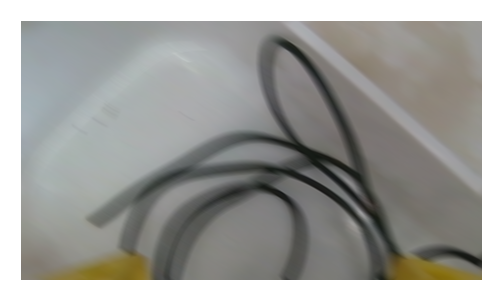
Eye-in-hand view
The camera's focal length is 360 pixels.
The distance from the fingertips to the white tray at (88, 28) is 13.9 cm.
